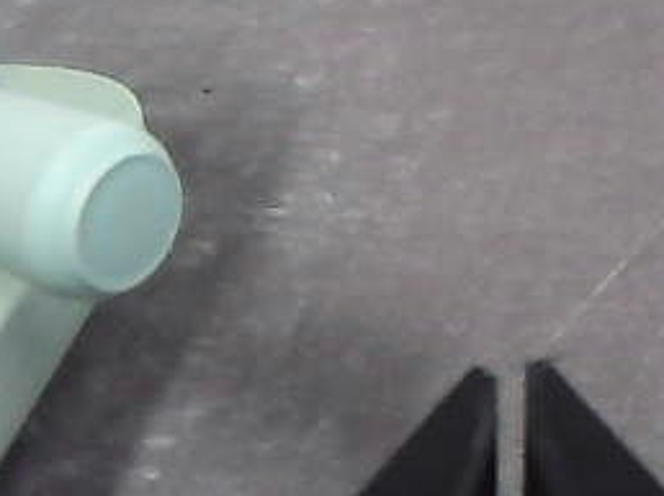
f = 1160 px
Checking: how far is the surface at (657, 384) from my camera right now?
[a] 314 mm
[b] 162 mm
a
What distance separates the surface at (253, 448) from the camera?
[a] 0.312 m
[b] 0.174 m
a
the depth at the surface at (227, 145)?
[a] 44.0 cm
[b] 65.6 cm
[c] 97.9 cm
a
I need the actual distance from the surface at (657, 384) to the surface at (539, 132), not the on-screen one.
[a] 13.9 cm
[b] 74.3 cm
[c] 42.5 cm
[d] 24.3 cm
a
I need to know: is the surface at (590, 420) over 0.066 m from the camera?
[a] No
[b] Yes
b
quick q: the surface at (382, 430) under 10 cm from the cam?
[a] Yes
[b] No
b
